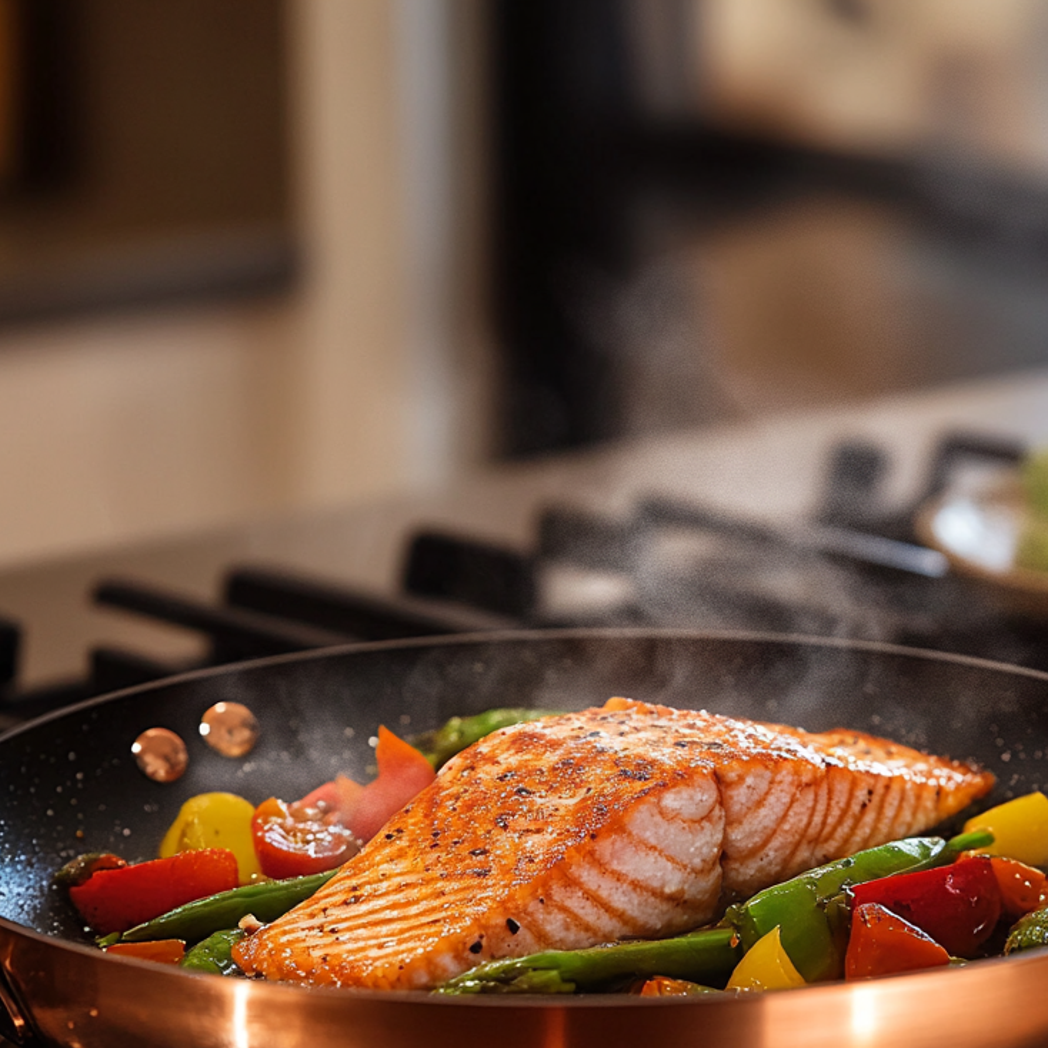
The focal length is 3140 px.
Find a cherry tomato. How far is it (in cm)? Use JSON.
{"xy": [300, 838], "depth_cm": 69.2}
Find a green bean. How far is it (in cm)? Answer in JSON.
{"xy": [601, 967], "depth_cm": 61.0}
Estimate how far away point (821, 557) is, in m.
0.90
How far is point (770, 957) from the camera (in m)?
0.61
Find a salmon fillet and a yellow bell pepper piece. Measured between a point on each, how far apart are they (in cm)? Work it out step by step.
Salmon fillet: at (603, 840), depth ~ 63.1 cm
Yellow bell pepper piece: at (216, 831), depth ~ 69.4 cm
Offset across the image ~ 8.5 cm
Depth offset = 69.4 - 63.1 = 6.3 cm
Straight-line distance = sqrt(offset across the image**2 + depth offset**2) = sqrt(8.5**2 + 6.3**2) = 10.6 cm
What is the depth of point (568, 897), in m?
0.63
